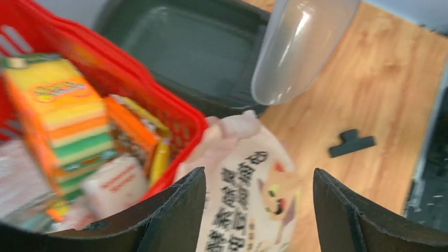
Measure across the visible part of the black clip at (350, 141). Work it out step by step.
True size ≈ 4.3 cm
Edges: (347, 130), (353, 151)
Size in pixels = sqrt((353 - 347)^2 + (151 - 130)^2) = 22 px
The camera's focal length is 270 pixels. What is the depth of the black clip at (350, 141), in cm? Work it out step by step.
Distance = focal length * true size / size in pixels = 270 * 4.3 / 22 = 52.8 cm
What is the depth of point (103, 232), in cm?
6.3
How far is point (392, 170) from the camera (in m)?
0.55
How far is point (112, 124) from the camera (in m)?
0.38
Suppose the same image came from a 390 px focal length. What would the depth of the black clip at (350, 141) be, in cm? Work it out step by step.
Distance = focal length * true size / size in pixels = 390 * 4.3 / 22 = 76.2 cm
